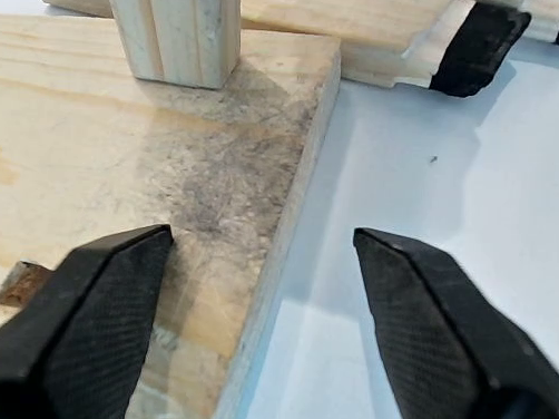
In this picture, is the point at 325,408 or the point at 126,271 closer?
the point at 126,271

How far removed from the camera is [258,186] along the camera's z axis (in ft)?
0.34

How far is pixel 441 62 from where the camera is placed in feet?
0.47

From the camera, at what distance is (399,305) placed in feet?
0.24

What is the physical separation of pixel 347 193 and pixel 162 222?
0.07 meters

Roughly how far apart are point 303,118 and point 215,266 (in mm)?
60

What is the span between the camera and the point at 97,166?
0.11 metres

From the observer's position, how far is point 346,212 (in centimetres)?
13.2

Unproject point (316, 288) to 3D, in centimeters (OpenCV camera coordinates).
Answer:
(1.3, 2.7, 11.6)

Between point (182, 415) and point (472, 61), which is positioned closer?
point (182, 415)

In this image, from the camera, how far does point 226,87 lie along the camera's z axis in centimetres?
12.8

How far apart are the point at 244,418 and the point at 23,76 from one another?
162mm

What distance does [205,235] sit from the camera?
0.10 metres

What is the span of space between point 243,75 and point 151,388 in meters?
0.11

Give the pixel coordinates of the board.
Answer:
(62, 146)

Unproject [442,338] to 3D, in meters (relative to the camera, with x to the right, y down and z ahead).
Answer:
(0.027, 0.022, 0.059)

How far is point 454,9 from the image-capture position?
0.514ft

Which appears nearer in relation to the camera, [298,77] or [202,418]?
[202,418]
